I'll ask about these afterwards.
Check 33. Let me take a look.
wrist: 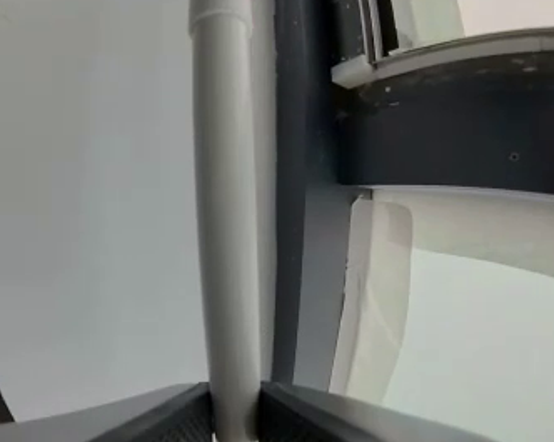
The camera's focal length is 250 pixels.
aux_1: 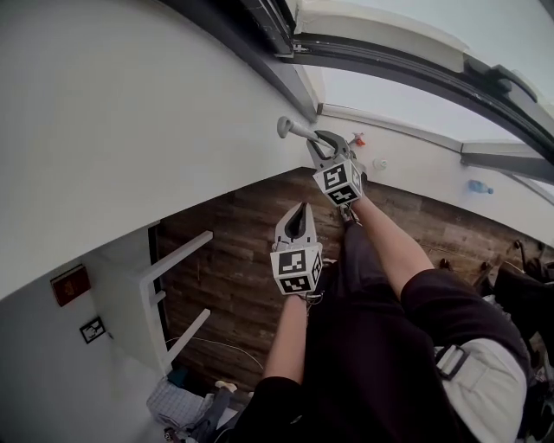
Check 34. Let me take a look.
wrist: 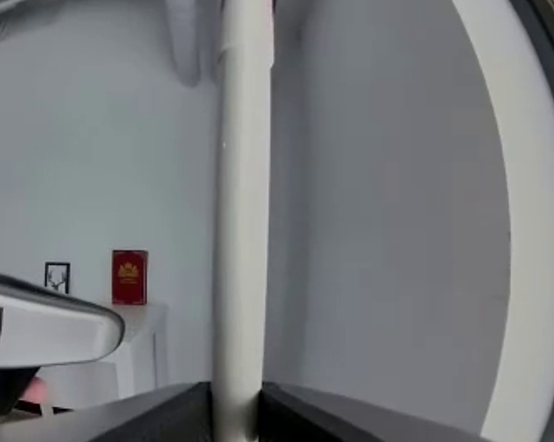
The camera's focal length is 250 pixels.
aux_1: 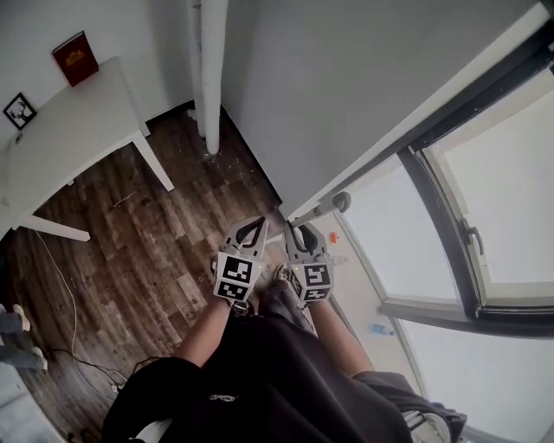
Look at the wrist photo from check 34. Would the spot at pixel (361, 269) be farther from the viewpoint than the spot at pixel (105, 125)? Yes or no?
No.

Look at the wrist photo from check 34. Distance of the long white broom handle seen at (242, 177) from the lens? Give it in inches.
3.7

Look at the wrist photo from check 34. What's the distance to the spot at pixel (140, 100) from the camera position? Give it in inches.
51.3

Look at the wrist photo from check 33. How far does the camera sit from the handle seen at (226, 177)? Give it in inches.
3.4

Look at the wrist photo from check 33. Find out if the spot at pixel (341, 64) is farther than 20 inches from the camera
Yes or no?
No.

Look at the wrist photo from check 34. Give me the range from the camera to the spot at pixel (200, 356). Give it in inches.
44.9

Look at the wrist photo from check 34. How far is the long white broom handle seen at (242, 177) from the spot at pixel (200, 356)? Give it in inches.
51.9

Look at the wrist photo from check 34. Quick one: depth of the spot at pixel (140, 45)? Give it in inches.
53.3

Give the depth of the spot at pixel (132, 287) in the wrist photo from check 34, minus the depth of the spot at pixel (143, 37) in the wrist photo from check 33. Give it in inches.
38.0

